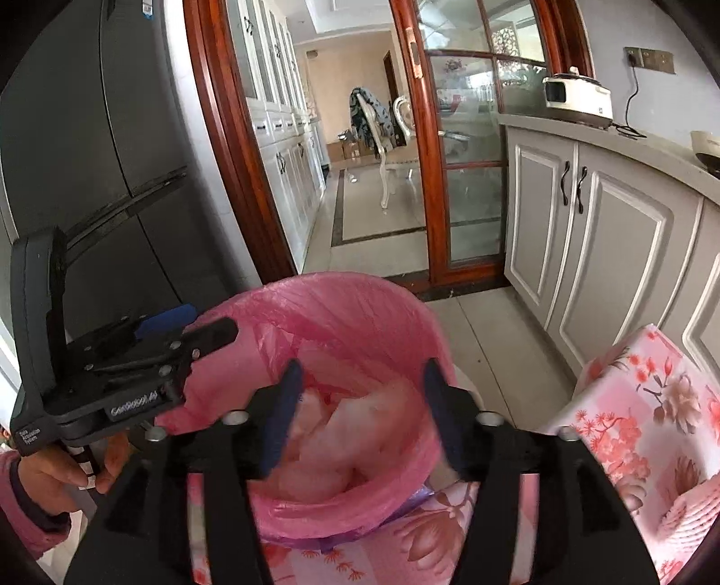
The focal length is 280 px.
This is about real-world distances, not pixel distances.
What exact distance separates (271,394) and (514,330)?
112.5 cm

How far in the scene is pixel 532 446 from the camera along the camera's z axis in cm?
6.7

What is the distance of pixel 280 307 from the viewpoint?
0.287 meters

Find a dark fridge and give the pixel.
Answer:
(89, 157)

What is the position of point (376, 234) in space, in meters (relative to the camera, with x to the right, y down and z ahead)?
(0.100, -0.453, 1.967)

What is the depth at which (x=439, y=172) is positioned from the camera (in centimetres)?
98.3

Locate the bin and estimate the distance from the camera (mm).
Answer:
(342, 281), 274 mm

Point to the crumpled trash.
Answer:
(342,428)

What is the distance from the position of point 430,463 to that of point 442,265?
47.36 inches

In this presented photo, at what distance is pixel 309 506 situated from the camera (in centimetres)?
10.3

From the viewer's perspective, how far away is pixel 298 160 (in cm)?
196.2

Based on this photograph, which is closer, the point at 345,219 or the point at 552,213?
the point at 552,213

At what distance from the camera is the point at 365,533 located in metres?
0.140

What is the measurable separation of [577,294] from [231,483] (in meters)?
0.869

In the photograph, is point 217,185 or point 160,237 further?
point 217,185

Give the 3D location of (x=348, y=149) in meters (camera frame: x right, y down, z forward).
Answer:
(-0.287, -2.834, 4.786)

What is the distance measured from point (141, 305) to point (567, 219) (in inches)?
44.77

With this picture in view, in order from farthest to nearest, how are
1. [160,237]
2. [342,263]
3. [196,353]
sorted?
1. [342,263]
2. [160,237]
3. [196,353]

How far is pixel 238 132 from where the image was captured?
83.3 centimetres

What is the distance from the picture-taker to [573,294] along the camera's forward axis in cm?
64.1
